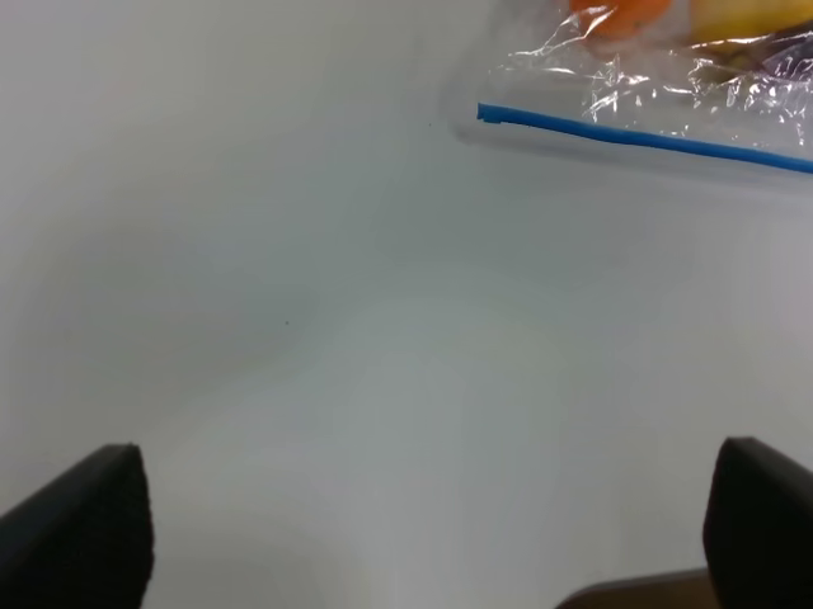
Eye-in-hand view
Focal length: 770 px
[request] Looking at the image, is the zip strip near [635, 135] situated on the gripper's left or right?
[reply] Right
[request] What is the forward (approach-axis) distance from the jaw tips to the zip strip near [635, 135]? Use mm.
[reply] ~368 millimeters
